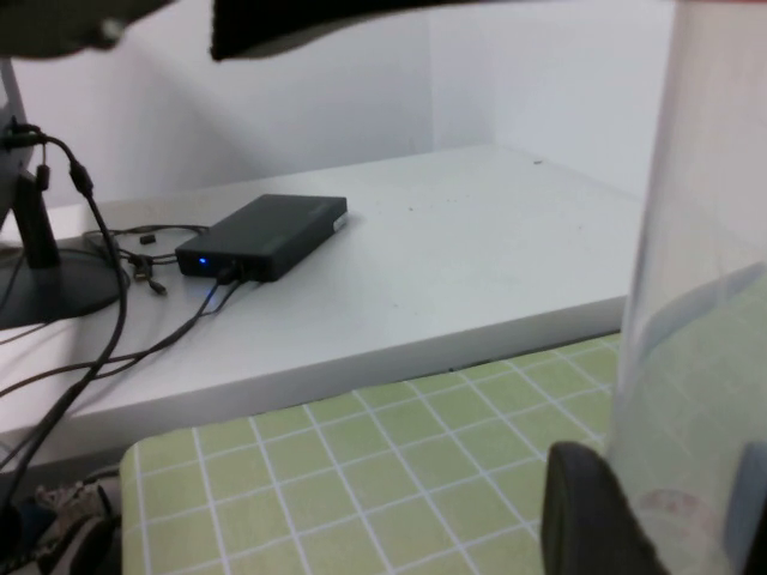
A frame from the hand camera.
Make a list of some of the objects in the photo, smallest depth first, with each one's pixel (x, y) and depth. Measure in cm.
- black monitor stand: [49, 280]; 69.1 cm
- black external hard drive: [264, 240]; 70.3 cm

